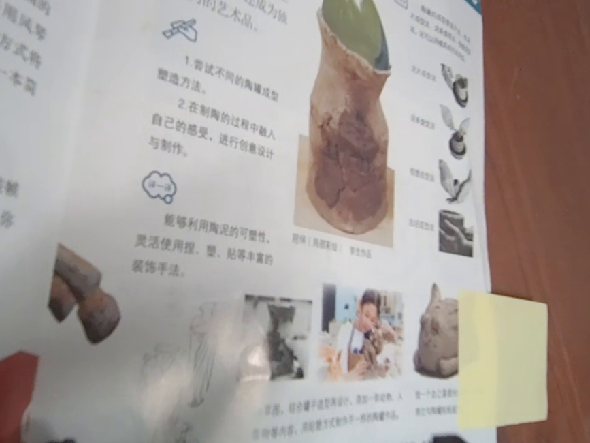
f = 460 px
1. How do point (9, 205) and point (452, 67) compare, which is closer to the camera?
point (9, 205)
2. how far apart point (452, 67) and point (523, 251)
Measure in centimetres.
9.5 centimetres
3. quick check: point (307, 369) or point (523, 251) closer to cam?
point (307, 369)
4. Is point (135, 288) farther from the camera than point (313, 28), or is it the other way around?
point (313, 28)
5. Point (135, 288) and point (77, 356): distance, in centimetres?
1.8 centimetres
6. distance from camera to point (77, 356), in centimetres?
9.8 centimetres
